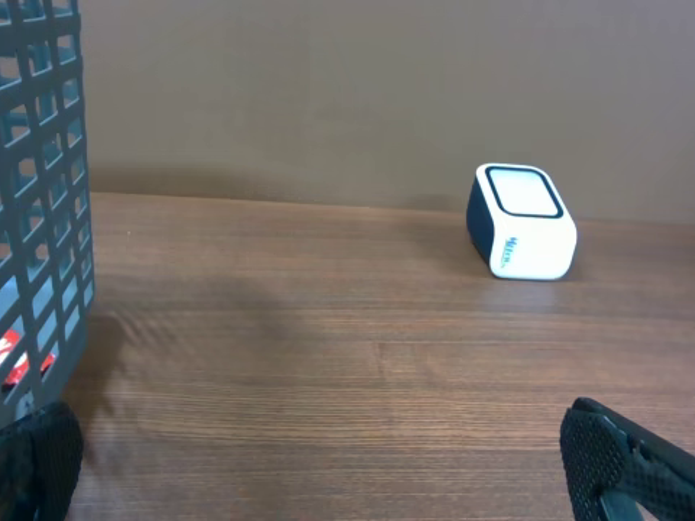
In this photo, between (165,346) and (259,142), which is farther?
(259,142)

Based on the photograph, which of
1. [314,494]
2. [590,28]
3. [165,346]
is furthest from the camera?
[590,28]

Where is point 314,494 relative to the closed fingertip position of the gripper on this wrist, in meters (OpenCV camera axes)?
(-0.013, 0.099, 0.170)

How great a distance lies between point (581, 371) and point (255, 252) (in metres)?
0.322

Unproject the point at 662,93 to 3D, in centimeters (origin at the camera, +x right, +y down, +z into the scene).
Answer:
(39.3, -20.9, 60.2)

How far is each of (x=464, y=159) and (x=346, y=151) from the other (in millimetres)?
155

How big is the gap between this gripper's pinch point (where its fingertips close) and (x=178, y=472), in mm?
214

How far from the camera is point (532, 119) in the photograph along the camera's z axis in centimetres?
60.2

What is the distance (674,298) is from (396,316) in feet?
1.016

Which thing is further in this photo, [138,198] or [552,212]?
[138,198]

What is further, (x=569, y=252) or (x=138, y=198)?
(x=138, y=198)

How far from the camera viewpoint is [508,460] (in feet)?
0.991

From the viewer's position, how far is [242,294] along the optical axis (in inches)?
16.83

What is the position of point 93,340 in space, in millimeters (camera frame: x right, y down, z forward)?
(-196, 62, 351)

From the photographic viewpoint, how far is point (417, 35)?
53.7 centimetres

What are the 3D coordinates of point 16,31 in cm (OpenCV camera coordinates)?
(-14.3, -9.9, 19.5)

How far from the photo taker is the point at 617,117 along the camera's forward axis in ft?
2.009

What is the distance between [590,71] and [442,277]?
0.325 m

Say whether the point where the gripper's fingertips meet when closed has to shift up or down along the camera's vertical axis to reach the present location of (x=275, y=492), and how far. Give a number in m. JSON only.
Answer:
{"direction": "down", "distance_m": 0.098}

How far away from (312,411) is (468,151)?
1.395 feet

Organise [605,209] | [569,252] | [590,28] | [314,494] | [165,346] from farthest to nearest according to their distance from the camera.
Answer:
[605,209] > [590,28] > [569,252] > [165,346] > [314,494]

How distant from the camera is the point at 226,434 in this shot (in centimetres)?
29.3

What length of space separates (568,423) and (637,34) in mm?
628

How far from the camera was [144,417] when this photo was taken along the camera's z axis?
29.6 centimetres

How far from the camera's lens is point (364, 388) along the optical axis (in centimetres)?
34.3

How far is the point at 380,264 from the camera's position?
0.503m

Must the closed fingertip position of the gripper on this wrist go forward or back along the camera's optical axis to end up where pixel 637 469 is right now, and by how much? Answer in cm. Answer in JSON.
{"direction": "back", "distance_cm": 2.0}
